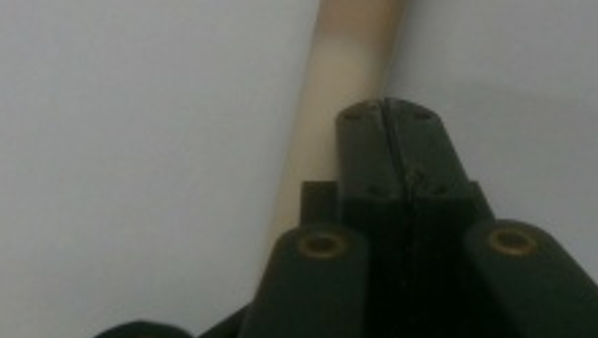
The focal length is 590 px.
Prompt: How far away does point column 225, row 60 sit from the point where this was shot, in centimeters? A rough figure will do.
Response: 13 centimeters

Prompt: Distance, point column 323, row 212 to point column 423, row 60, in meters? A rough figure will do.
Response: 0.05 meters

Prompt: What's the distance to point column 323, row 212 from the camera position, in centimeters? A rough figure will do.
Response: 8 centimeters

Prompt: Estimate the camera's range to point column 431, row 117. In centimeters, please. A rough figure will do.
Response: 9 centimeters

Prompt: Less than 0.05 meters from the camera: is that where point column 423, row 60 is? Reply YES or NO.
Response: NO

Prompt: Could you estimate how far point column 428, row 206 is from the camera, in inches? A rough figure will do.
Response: 3 inches

